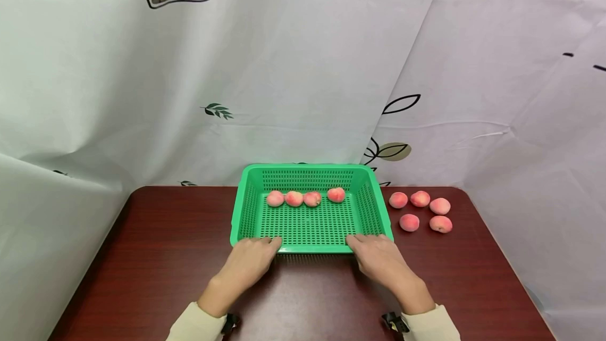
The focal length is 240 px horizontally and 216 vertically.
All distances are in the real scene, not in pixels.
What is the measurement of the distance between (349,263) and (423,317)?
211 millimetres

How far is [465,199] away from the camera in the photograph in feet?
2.373

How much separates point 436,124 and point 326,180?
12.11 inches

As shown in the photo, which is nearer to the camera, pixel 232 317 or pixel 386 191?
pixel 232 317

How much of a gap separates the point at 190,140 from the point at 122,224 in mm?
310

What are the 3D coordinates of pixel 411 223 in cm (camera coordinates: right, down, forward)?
(27.4, 14.9, 62.2)

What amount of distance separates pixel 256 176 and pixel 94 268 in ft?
1.424

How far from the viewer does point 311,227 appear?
2.113ft

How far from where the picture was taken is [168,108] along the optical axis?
0.494 metres

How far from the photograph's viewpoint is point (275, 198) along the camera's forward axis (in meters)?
0.661

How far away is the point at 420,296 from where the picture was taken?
1.331ft

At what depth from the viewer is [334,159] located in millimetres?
659

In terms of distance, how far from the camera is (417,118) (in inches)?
22.19

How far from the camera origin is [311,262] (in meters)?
0.581

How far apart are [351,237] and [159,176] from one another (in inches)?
21.60

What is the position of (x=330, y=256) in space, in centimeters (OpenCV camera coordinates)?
(6.5, 23.1, 58.6)

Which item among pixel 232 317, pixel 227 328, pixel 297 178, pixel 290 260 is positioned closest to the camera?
pixel 227 328

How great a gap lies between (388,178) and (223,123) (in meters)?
0.482

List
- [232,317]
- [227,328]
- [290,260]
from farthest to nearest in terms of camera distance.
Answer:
[290,260], [232,317], [227,328]

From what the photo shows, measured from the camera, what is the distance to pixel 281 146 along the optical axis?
0.622 meters

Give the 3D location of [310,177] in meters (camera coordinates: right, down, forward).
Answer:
(0.020, 0.022, 0.686)

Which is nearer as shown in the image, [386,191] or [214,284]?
[214,284]
